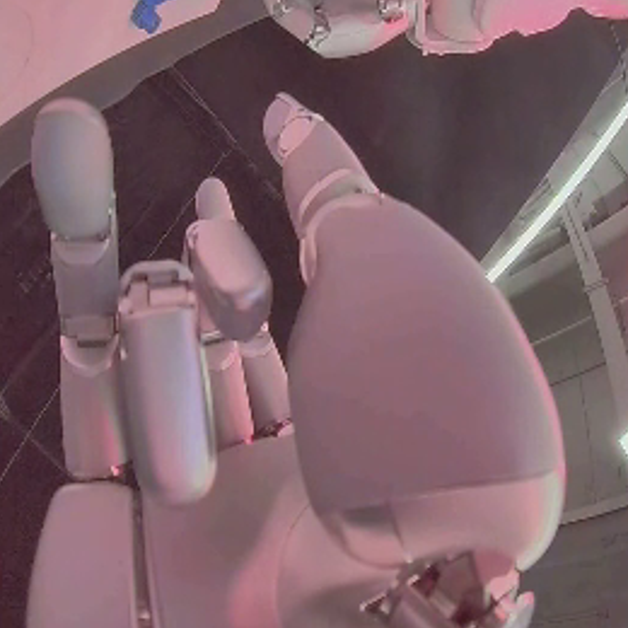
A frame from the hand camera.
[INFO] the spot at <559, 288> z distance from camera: 228 cm
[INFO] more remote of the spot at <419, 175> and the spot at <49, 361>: The spot at <419, 175>
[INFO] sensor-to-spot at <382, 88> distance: 82 cm
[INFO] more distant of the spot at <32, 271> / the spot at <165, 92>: The spot at <165, 92>
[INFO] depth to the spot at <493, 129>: 87 cm
